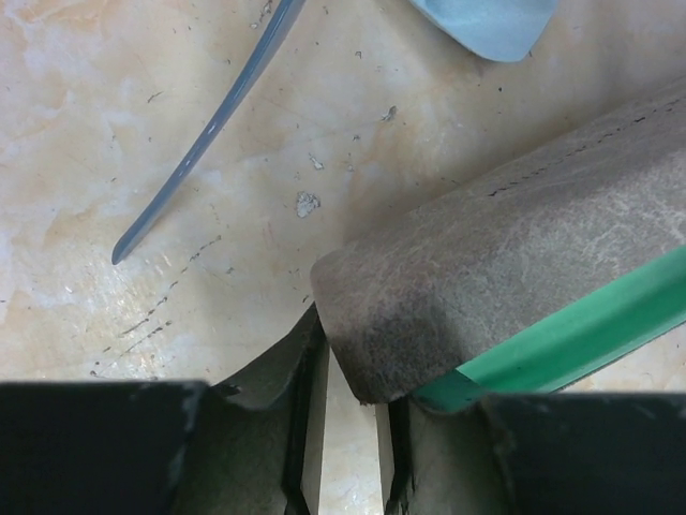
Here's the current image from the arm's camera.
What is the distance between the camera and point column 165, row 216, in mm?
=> 144
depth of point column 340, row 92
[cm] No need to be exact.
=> 14
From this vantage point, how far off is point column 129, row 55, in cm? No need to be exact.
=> 14
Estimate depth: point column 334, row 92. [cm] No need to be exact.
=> 14
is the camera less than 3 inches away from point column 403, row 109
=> no
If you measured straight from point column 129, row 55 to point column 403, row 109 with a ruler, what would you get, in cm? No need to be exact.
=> 9
